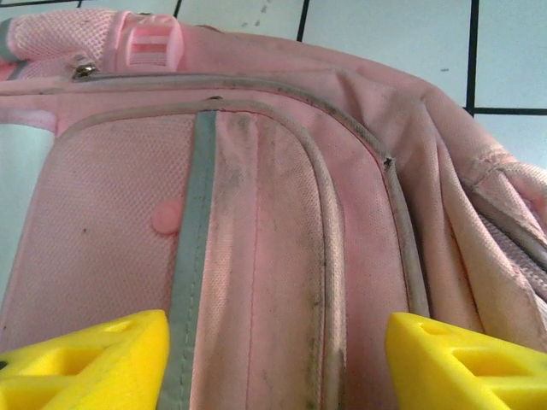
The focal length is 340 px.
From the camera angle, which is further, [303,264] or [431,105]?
[431,105]

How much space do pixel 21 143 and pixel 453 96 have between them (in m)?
0.227

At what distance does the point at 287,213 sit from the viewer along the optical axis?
11.8 centimetres

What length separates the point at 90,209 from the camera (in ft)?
0.467

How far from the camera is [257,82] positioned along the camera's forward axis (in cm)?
15.9

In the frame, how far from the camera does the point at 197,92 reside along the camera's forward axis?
0.165 m

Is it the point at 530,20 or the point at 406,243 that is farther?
the point at 530,20

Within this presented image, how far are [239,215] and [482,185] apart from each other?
83 millimetres

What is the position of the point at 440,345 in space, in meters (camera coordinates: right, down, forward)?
(0.036, 0.030, 0.072)

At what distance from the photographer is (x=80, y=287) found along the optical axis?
0.440ft

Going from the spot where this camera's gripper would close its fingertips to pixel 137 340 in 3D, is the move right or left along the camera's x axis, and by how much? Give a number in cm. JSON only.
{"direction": "left", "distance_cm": 3.1}

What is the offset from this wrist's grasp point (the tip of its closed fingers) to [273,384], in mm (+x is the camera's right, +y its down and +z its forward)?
(-1, 20, 9)

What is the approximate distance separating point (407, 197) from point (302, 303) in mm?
57

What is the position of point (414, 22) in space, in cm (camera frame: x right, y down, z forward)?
(8.4, -10.9, 19.9)

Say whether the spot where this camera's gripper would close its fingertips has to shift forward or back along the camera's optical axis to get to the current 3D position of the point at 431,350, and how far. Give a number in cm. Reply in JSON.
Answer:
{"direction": "back", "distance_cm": 2.2}

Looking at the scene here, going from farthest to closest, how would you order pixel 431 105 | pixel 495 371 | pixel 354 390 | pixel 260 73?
pixel 260 73, pixel 431 105, pixel 354 390, pixel 495 371

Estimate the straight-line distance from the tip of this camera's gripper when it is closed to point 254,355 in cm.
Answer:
2.1

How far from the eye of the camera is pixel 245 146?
0.428 feet

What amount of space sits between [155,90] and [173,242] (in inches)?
3.48

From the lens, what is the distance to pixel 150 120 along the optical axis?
0.149 metres

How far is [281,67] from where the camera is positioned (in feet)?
0.550

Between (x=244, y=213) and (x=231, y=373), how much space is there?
2.10 inches

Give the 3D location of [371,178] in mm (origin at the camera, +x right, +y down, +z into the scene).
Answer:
(38, -11, 129)

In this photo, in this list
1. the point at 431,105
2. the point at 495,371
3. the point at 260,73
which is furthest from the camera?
the point at 260,73

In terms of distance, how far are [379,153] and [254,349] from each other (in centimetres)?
8.6

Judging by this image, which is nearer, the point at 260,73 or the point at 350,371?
the point at 350,371

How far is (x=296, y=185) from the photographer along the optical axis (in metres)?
0.120
